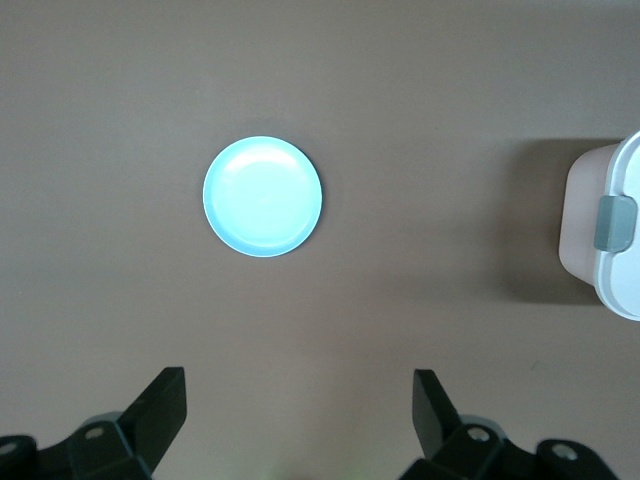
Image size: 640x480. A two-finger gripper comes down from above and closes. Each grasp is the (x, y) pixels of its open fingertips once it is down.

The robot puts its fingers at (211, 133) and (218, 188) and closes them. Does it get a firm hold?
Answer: No

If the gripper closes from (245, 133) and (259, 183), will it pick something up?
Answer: Yes

